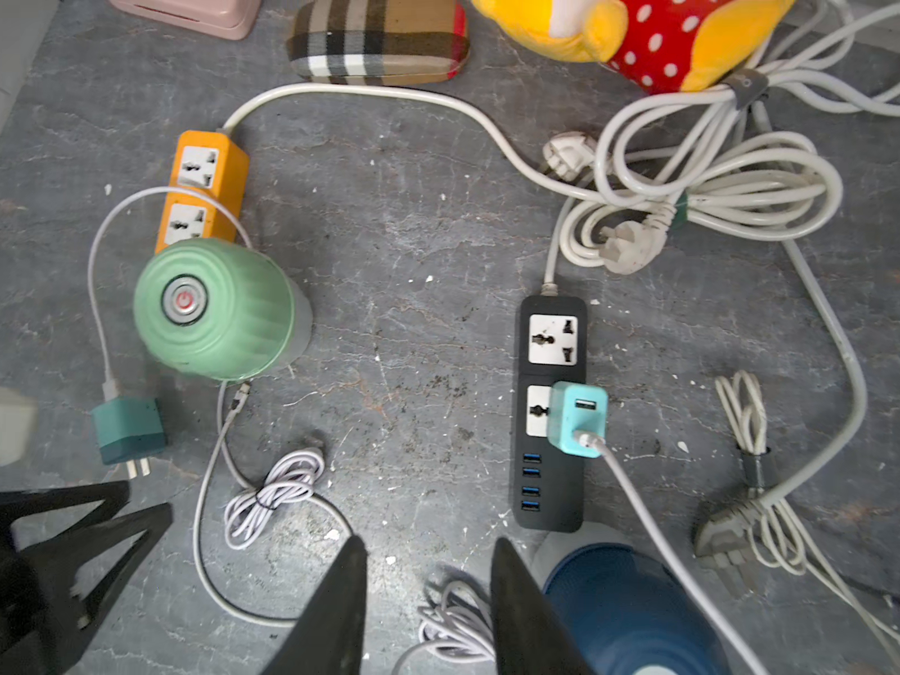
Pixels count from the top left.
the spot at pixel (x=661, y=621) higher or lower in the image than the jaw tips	lower
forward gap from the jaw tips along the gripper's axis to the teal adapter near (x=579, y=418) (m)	0.123
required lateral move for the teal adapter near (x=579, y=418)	right
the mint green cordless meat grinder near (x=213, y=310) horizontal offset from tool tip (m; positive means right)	-0.129
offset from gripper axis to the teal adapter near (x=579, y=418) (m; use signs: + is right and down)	[0.087, 0.055]
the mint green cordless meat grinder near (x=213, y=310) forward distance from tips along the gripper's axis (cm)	14.1
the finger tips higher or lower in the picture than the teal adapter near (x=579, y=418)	lower
